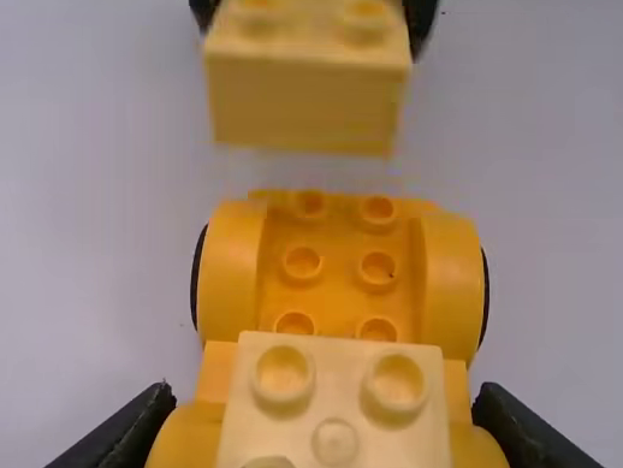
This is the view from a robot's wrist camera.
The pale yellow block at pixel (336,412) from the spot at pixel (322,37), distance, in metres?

0.056 metres

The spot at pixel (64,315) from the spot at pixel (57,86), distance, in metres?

0.100 metres

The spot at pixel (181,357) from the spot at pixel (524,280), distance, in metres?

0.091 metres

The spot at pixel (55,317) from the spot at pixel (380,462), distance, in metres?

0.093 metres

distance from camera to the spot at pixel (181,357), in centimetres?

11.1 centimetres

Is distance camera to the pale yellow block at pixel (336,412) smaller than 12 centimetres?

yes

